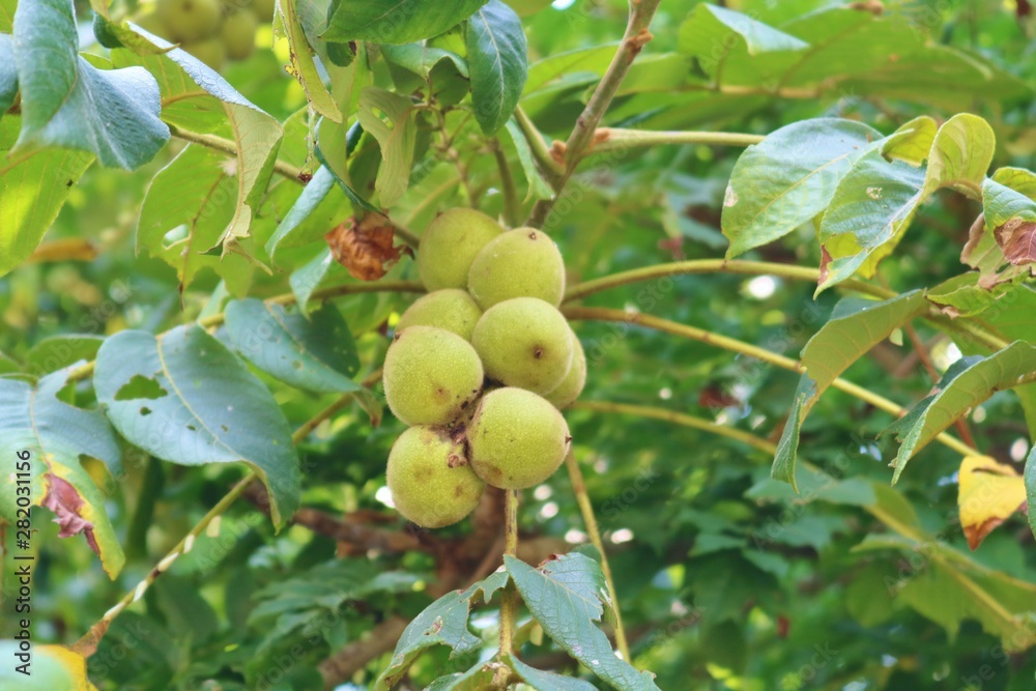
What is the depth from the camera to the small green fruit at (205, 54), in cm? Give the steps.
Edge pixels: (182, 44), (221, 69)
True span parallel to the image plane ~ 2.1 cm
Span in pixels = sqrt((221 - 182)**2 + (69 - 44)**2) = 46 px
Focal length ~ 1920 px
Depth = focal length * true span / span in pixels = 1920 * 2.1 / 46 = 87.7 cm
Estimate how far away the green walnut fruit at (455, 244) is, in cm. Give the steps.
Edge pixels: (479, 211), (427, 290)
True span parallel to the image plane ~ 3.2 cm
Span in pixels = sqrt((479 - 427)**2 + (290 - 211)**2) = 95 px
Depth = focal length * true span / span in pixels = 1920 * 3.2 / 95 = 64.7 cm
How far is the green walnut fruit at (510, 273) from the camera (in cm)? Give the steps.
Edge pixels: (467, 276), (566, 276)
True span parallel to the image plane ~ 3.2 cm
Span in pixels = 566 - 467 = 99 px
Depth = focal length * true span / span in pixels = 1920 * 3.2 / 99 = 62.1 cm
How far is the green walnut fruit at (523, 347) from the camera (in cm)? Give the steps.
Edge pixels: (471, 342), (574, 342)
True span parallel to the image plane ~ 3.2 cm
Span in pixels = 574 - 471 = 103 px
Depth = focal length * true span / span in pixels = 1920 * 3.2 / 103 = 59.7 cm
